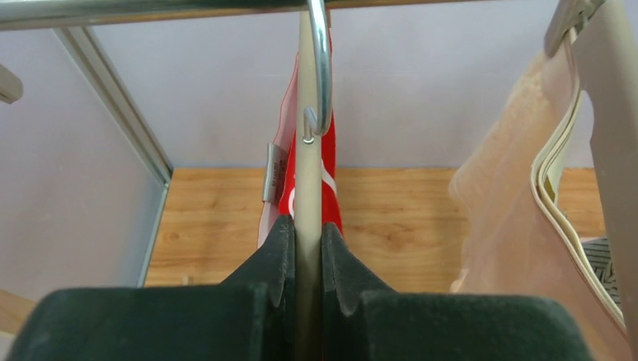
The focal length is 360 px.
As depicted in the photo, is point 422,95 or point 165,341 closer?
point 165,341

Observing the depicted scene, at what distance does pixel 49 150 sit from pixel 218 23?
0.864 ft

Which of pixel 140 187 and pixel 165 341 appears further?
pixel 140 187

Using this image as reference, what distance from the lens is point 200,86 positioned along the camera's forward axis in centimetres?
55.1

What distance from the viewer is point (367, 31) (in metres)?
0.473

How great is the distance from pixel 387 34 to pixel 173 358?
50.3 cm

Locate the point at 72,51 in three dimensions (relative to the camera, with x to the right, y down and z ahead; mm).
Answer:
(-323, -169, 460)

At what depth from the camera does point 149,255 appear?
24.48 inches

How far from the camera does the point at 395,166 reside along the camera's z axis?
723 mm

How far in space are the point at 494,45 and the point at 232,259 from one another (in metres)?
0.523

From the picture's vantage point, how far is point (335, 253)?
0.105 metres

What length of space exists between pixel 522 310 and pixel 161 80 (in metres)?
0.593

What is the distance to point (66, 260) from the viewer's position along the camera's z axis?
0.454 m

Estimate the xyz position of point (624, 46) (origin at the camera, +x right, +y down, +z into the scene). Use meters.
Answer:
(0.127, -0.056, 0.148)

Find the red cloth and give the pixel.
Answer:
(332, 163)

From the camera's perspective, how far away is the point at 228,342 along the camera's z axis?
34 millimetres

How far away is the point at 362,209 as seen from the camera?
2.199 ft

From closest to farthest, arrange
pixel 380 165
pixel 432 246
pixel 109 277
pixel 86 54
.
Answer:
pixel 86 54 < pixel 109 277 < pixel 432 246 < pixel 380 165
